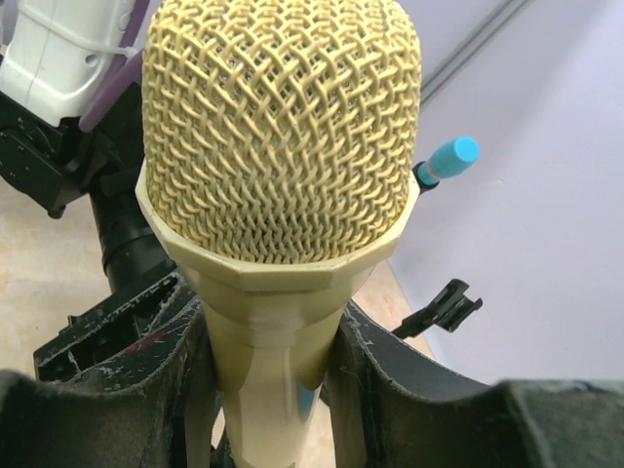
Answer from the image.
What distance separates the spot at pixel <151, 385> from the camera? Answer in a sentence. From where the picture was taken, the spot at pixel <151, 385> is about 6.5 cm away.
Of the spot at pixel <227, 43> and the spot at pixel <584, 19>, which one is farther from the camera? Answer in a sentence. Of the pair the spot at pixel <584, 19> and the spot at pixel <227, 43>, the one farther out is the spot at pixel <584, 19>.
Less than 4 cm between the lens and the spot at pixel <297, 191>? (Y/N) N.
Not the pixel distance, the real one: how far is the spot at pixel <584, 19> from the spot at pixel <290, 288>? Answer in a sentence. The distance from the spot at pixel <584, 19> to the spot at pixel <290, 288> is 87.3 cm.
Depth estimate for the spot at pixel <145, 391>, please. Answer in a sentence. The spot at pixel <145, 391> lies at roughly 6.1 cm from the camera.
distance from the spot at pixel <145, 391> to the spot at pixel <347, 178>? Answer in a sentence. The spot at pixel <145, 391> and the spot at pixel <347, 178> are 4.7 cm apart.
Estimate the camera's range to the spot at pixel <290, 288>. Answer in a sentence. The spot at pixel <290, 288> sits 8.0 cm from the camera.
